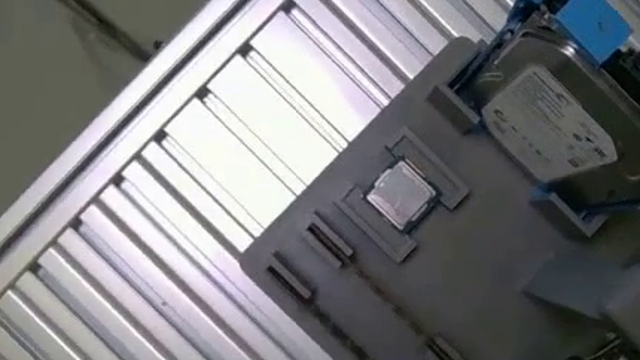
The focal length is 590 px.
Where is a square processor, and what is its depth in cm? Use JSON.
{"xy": [401, 195], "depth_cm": 36.1}
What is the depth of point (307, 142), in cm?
37.8
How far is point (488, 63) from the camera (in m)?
0.30
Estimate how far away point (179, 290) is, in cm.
38.3
